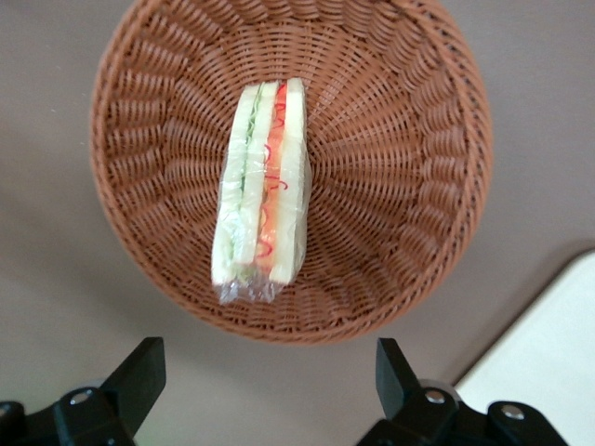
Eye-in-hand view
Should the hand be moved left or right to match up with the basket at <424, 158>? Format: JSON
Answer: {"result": "right"}
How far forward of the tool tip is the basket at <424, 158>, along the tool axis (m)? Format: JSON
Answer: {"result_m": 0.137}
